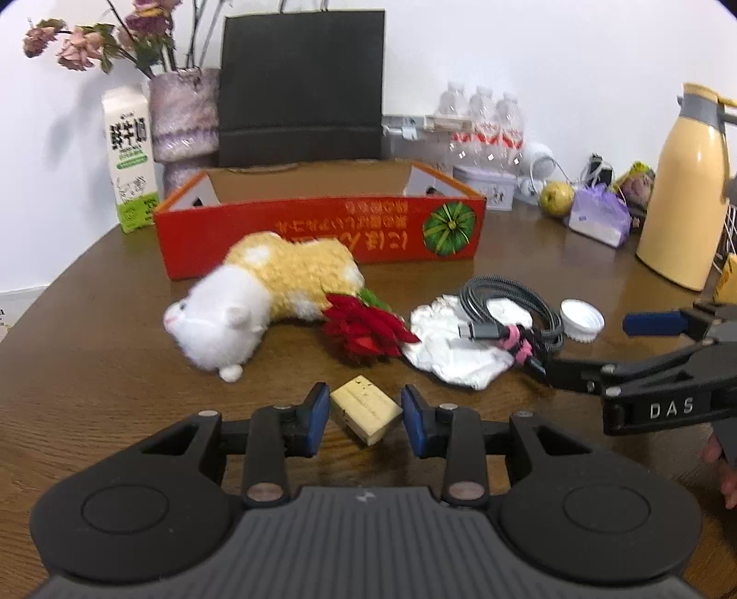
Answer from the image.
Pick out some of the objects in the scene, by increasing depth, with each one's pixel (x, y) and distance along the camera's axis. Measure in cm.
red rose: [362, 329], 19.0 cm
crumpled white tissue: [456, 360], 20.2 cm
plush toy: [265, 278], 21.8 cm
white bottle cap: [582, 322], 23.7 cm
black braided cable: [474, 295], 25.4 cm
red cardboard box: [383, 211], 30.8 cm
milk carton: [128, 128], 36.3 cm
black paper bag: [307, 86], 43.2 cm
purple tissue pack: [597, 213], 45.5 cm
plastic water bottle: [453, 102], 55.3 cm
plastic water bottle: [511, 143], 57.6 cm
plastic water bottle: [484, 115], 57.9 cm

